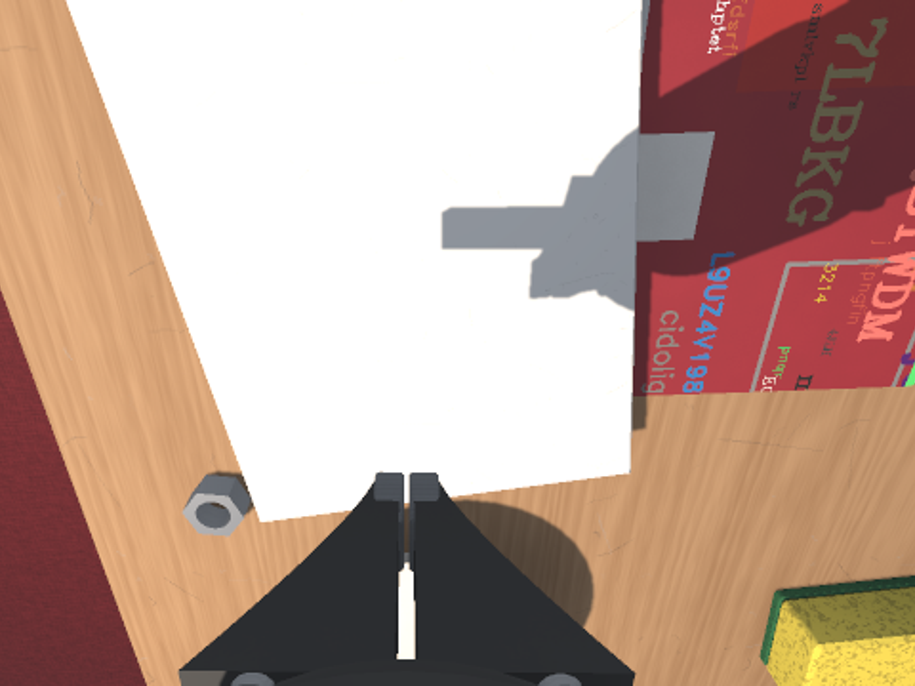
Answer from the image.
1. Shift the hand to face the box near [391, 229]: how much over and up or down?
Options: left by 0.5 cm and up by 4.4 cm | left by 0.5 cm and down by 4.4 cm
left by 0.5 cm and up by 4.4 cm
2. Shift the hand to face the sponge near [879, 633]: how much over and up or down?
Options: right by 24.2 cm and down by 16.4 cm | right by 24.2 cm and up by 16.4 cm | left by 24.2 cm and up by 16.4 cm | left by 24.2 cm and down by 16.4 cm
right by 24.2 cm and down by 16.4 cm
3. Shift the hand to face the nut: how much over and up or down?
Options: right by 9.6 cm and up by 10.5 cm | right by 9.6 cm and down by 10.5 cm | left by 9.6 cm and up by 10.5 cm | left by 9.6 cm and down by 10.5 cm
left by 9.6 cm and down by 10.5 cm
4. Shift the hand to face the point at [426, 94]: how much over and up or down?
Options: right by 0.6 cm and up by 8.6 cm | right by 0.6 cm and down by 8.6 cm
right by 0.6 cm and up by 8.6 cm
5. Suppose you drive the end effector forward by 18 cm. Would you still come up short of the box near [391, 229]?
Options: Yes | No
No
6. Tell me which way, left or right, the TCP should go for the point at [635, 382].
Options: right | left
right
